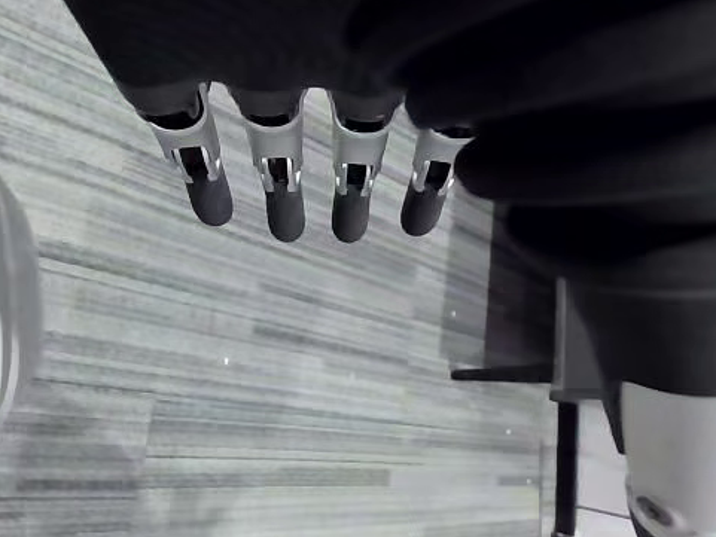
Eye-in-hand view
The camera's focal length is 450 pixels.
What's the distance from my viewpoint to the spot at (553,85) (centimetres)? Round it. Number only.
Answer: 7
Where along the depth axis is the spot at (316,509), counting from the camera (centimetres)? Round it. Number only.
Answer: 72
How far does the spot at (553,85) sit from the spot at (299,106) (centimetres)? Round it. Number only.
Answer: 8
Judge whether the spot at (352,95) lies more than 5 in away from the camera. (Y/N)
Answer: N
